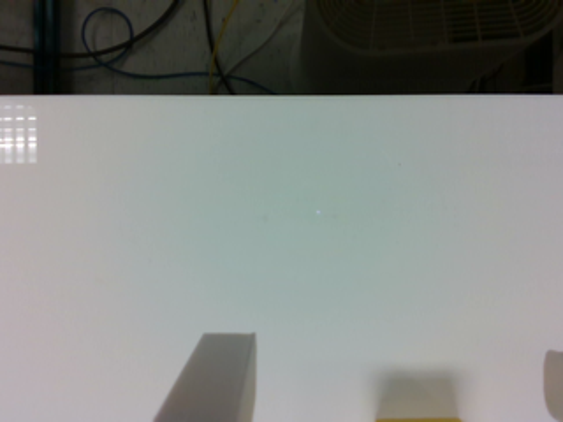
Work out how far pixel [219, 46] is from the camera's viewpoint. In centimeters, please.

Depth: 121.4 centimeters.

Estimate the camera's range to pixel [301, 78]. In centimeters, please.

Approximately 114.0 centimeters.

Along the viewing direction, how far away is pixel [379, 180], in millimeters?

Roughly 316 millimeters.

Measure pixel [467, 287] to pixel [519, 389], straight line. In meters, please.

It comes to 0.067 meters.

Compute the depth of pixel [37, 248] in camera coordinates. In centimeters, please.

Roughly 31.4 centimeters from the viewpoint.

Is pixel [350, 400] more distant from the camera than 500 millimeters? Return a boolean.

false

